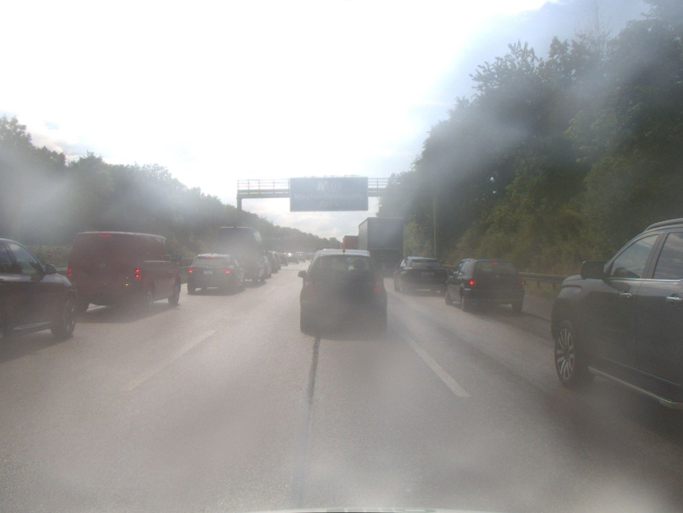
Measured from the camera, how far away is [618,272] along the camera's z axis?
7137 mm

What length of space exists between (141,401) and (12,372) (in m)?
2.60

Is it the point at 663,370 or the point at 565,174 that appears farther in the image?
the point at 565,174

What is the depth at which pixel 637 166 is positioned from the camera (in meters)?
27.3

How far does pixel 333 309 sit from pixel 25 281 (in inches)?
212

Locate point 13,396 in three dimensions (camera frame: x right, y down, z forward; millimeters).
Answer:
(-3470, 1414, 7309)

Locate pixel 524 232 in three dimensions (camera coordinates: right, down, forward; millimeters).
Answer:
(13198, -1640, 49634)

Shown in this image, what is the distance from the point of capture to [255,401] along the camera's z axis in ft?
23.3

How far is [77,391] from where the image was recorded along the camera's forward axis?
300 inches

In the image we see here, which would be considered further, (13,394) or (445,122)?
(445,122)

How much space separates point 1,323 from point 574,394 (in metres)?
7.53

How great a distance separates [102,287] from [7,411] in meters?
9.91

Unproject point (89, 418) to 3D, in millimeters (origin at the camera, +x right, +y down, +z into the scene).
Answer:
(-2316, 1419, 6358)

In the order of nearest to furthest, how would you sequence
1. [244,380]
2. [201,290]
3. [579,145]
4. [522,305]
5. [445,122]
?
[244,380], [522,305], [201,290], [579,145], [445,122]

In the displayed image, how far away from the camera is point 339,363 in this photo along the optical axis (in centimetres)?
965

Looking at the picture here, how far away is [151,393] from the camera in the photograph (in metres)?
7.54

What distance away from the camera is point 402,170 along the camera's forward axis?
230 feet

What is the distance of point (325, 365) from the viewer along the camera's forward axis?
947 centimetres

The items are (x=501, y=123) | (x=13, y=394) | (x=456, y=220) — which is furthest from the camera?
(x=456, y=220)

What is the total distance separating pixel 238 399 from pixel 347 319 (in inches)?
246

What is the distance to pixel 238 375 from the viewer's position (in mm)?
8660

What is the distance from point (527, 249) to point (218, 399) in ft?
130

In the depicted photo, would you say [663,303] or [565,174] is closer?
[663,303]
